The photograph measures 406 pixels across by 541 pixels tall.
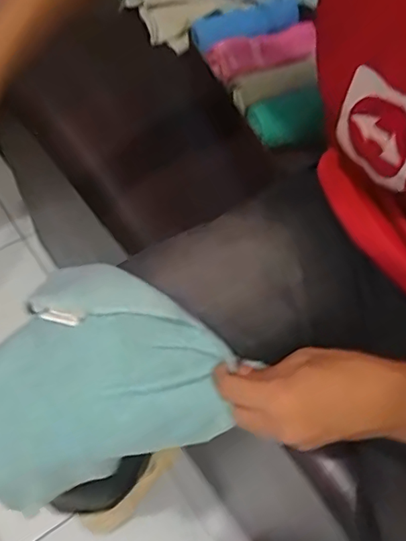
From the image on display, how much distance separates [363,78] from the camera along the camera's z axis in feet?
0.928

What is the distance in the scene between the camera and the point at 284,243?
396 millimetres

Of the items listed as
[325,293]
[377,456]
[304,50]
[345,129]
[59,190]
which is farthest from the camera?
[59,190]

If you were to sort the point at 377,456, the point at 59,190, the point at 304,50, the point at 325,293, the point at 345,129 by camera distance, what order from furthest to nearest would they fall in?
the point at 59,190 > the point at 304,50 > the point at 325,293 > the point at 377,456 > the point at 345,129

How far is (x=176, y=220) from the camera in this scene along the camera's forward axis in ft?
1.792

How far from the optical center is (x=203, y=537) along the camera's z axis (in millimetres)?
864

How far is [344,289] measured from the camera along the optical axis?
0.416 meters

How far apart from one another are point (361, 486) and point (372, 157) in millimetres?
242

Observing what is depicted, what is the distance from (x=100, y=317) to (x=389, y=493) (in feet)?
0.784

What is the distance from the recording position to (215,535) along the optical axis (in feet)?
2.854

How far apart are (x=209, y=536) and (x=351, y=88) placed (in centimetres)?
80.5

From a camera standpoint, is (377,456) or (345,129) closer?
(345,129)

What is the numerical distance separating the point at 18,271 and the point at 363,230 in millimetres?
909

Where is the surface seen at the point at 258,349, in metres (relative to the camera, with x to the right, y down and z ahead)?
(0.043, 0.062, 0.400)

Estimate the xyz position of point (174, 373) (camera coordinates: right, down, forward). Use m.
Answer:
(-0.022, 0.078, 0.385)

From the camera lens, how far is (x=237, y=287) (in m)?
0.389

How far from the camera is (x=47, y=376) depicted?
379 millimetres

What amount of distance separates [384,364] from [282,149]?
31.2cm

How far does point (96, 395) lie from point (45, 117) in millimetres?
345

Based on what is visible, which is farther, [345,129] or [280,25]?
[280,25]

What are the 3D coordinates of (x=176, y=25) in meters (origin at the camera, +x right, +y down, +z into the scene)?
(-0.035, -0.325, 0.674)

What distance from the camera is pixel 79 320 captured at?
38.8cm

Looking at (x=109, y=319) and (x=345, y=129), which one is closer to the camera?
(x=345, y=129)
